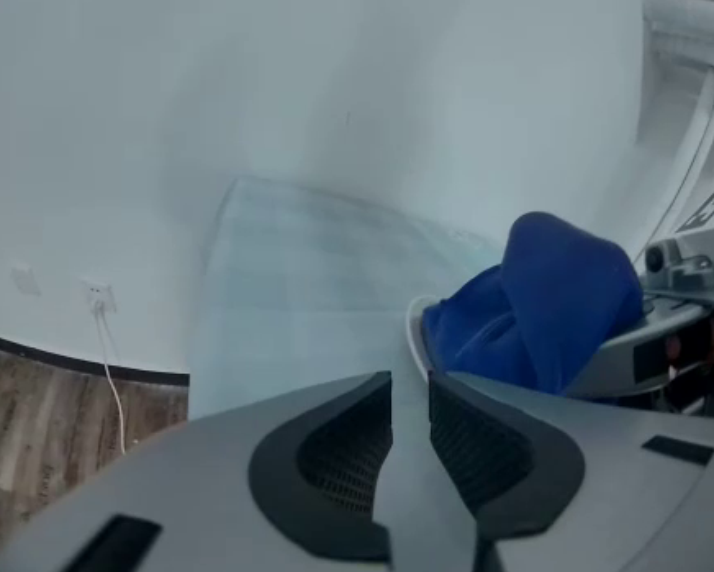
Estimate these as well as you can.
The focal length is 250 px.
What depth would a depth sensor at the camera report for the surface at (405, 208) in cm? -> 58.7 centimetres
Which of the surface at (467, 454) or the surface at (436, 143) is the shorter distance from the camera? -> the surface at (467, 454)
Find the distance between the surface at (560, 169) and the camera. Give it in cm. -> 62.7 centimetres
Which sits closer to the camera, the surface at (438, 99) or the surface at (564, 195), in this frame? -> the surface at (438, 99)
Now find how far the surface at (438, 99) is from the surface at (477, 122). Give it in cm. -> 13.1 centimetres
